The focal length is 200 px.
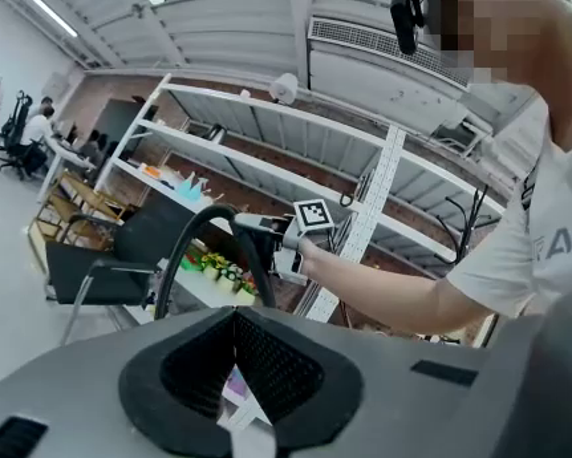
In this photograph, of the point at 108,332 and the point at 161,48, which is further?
the point at 161,48

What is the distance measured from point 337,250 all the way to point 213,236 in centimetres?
108.3

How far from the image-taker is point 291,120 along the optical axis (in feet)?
4.354

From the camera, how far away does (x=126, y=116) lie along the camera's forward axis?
167.9cm

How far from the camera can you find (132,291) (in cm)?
86.9

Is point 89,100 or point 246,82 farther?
point 89,100

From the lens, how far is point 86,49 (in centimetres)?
190.6

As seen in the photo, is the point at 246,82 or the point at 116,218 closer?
the point at 116,218

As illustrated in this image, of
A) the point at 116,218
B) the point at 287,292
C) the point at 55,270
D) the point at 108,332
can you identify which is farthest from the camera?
the point at 287,292

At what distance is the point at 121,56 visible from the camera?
7.600ft

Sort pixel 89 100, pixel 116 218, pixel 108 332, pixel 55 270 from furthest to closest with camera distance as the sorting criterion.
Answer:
pixel 89 100, pixel 116 218, pixel 108 332, pixel 55 270

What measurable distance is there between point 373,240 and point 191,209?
4.656 ft

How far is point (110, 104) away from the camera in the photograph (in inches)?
68.43

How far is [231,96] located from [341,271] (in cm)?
149.9

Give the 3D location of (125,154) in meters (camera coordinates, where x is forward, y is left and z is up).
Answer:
(1.461, 1.542, 0.721)

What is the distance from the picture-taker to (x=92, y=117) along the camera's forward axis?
228.4 centimetres

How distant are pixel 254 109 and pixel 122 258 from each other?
1.422 metres

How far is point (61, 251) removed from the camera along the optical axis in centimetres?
66.9

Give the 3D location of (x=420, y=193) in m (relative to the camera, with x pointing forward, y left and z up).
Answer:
(1.464, -1.039, 0.249)

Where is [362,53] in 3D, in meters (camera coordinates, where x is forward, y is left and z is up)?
(1.282, -0.704, 1.362)

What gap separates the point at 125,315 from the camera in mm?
1172

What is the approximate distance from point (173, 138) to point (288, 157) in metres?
1.080

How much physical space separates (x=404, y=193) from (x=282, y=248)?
157.6 cm
